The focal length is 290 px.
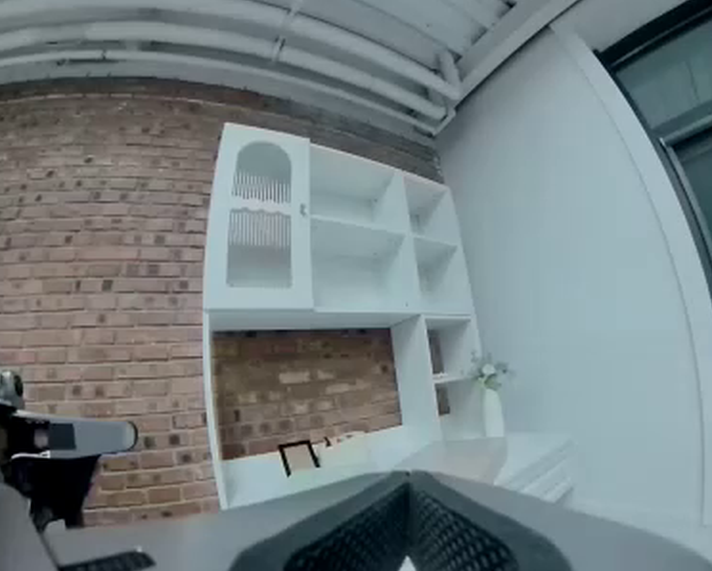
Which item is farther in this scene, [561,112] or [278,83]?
[278,83]

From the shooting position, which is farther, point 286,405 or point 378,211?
point 378,211

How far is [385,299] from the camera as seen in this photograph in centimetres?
123.9

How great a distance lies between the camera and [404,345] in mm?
1117

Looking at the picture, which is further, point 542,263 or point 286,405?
point 542,263

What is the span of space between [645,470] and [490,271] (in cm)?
116.8

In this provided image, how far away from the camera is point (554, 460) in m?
0.647

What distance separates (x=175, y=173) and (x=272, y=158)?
0.467 meters

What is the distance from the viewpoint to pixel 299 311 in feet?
2.832

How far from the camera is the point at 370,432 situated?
1105mm

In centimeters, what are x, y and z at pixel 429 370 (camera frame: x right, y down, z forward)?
(25.8, 30.0, 96.8)

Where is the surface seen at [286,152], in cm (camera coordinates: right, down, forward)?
(-25.0, -46.5, 100.0)

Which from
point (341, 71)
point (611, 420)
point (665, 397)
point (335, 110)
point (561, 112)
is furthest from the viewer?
point (335, 110)

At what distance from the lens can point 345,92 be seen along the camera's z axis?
152.9cm

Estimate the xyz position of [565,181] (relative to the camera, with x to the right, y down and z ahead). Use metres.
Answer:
(0.915, -0.510, 1.087)

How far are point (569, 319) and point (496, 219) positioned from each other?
0.656 m

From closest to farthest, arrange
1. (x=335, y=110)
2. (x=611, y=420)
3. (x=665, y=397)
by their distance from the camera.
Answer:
(x=665, y=397) → (x=611, y=420) → (x=335, y=110)

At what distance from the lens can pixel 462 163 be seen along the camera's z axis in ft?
5.521

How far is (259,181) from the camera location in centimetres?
103.2

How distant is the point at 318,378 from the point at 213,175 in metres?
0.962

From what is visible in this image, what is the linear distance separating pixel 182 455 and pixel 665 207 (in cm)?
192.3

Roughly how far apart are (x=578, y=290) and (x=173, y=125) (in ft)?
6.305

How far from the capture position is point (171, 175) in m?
1.130
